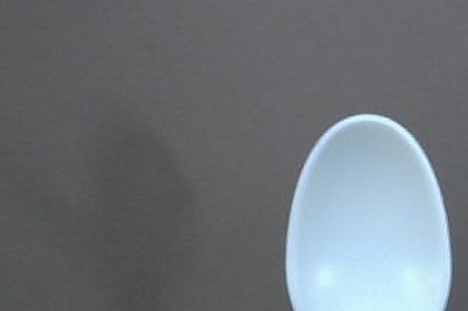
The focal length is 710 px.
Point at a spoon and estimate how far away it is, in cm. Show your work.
Location: (369, 265)
Opposite edges: (287, 289), (450, 289)
Apparent size = 450 - 287 = 163 px
Physical size ≈ 3.4 cm
Distance = focal length * physical size / apparent size = 710 * 3.4 / 163 = 14.8 cm
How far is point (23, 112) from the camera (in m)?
0.23
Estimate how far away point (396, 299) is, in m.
0.15
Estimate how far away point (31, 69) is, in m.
0.23
